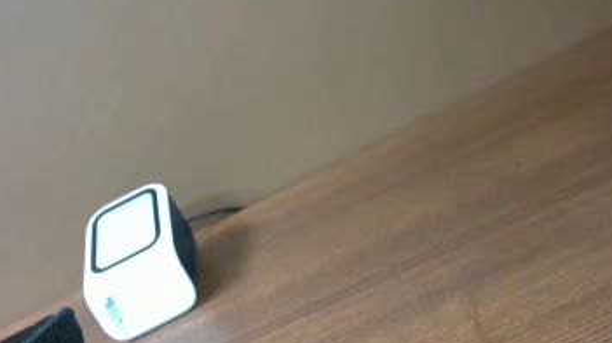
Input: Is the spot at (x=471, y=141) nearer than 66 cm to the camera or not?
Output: yes
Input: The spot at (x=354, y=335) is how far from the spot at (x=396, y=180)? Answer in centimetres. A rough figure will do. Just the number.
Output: 19
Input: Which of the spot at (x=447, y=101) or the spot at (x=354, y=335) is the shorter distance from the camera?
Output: spot at (x=354, y=335)
